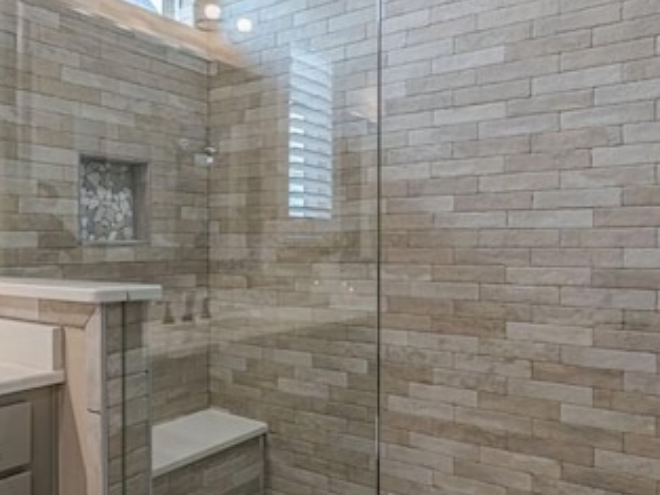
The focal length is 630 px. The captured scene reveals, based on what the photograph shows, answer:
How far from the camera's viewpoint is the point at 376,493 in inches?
88.0

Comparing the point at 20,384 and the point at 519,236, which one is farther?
the point at 519,236

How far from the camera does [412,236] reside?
8.01 feet

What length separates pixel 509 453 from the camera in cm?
224

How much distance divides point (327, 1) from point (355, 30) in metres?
0.17

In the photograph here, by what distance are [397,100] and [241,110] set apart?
61 cm

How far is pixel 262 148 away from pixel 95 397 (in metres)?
1.27

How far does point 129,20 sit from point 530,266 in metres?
1.75

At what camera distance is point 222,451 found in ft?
7.29

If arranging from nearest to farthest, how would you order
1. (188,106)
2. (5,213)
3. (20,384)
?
(20,384), (5,213), (188,106)

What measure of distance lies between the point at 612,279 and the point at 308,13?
56.1 inches

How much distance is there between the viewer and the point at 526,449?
2.21 metres

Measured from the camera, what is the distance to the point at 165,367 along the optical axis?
2.11 metres

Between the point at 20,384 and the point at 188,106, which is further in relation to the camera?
the point at 188,106

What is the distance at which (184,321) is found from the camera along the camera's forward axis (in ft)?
7.65

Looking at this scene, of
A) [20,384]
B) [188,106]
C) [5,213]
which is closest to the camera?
[20,384]

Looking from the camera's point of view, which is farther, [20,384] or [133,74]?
[133,74]

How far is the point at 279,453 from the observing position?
2.30 meters

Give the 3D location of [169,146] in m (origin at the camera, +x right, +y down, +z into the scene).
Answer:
(-0.65, -0.41, 2.49)

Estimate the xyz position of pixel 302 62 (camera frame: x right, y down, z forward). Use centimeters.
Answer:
(-11, -70, 240)

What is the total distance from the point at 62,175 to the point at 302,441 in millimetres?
1315

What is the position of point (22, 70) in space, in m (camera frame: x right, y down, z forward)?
(-1.10, -0.63, 2.16)

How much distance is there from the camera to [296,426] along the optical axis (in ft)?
7.52
